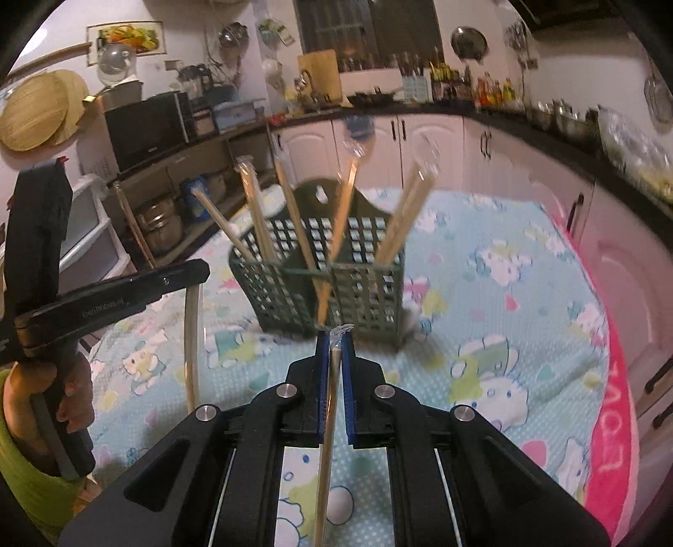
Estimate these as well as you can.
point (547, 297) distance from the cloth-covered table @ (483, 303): 11.0 centimetres
